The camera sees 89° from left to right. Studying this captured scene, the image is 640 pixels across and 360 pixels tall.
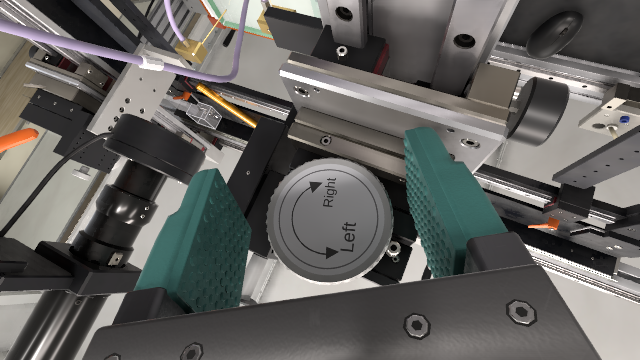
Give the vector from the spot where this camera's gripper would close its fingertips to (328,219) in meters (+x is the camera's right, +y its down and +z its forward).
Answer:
(0.004, 0.014, 0.001)

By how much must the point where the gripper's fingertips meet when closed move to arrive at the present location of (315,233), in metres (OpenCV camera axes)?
(-0.001, 0.019, 0.000)

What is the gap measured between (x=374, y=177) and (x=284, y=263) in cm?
5.1

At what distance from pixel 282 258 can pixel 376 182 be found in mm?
49

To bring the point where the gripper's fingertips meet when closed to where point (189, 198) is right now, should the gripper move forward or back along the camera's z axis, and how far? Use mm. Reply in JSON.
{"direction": "back", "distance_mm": 20}

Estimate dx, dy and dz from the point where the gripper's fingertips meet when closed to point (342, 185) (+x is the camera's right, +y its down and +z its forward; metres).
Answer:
(0.010, 0.000, 0.004)

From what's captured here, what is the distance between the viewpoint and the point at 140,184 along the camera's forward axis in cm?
25.3

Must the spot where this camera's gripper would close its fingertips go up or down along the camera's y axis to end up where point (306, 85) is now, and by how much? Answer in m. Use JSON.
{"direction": "up", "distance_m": 0.044}

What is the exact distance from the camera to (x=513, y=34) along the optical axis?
65.3 cm

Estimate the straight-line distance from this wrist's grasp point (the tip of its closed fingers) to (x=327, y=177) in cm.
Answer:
0.8

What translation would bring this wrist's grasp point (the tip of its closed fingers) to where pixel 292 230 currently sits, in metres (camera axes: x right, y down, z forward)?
(-0.011, 0.018, 0.002)

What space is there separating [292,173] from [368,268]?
0.166 feet

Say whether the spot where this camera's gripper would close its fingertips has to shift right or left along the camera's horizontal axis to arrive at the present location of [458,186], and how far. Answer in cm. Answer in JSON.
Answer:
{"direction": "right", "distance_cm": 3.8}

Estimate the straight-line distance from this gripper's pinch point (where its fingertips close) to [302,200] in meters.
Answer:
0.011

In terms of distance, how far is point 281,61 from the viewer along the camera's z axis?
6.970 ft

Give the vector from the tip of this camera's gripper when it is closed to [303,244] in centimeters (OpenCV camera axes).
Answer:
(-0.6, 2.4, 0.0)

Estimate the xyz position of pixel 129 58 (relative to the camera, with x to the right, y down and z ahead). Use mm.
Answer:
(-79, -50, 134)

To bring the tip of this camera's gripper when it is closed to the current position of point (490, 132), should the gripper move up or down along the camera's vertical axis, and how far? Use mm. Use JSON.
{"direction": "up", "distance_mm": 20}

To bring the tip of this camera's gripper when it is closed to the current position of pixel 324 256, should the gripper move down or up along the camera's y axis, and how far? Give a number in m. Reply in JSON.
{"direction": "down", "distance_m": 0.028}

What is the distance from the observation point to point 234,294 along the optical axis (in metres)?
0.116
